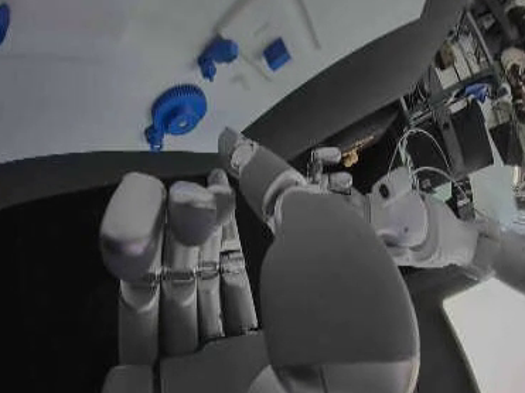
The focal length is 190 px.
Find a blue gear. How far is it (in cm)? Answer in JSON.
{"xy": [177, 110], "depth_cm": 16.8}
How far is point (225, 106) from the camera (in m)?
0.231
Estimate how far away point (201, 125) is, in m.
0.243
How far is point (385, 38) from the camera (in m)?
0.187
